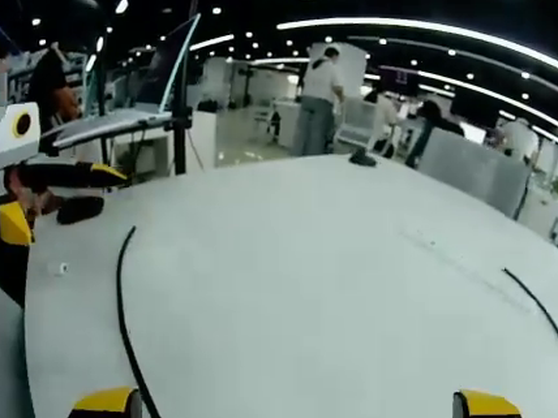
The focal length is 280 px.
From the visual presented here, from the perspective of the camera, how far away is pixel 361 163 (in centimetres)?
92.7

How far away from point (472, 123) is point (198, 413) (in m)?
3.882

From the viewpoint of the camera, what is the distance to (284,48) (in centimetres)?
553.1

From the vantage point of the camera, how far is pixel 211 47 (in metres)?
5.361

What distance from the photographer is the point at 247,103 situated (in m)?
5.723

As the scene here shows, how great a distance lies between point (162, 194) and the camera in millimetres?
523

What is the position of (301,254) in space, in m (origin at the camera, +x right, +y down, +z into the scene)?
(0.031, 0.062, 0.371)

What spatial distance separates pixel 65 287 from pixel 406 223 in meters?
0.585

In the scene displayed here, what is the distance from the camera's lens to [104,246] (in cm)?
34.1

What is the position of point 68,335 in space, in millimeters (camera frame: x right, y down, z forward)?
(-214, 113, 195)

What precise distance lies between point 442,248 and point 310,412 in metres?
0.402

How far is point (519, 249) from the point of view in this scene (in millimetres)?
507

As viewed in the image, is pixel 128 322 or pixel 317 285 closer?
pixel 128 322

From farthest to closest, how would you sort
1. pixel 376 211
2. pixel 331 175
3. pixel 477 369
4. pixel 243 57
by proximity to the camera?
pixel 243 57, pixel 331 175, pixel 376 211, pixel 477 369

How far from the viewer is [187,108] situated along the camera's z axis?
73.4 cm

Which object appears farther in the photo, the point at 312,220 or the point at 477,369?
the point at 312,220

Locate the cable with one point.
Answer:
(121, 315)

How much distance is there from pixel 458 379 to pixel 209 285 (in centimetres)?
28.8
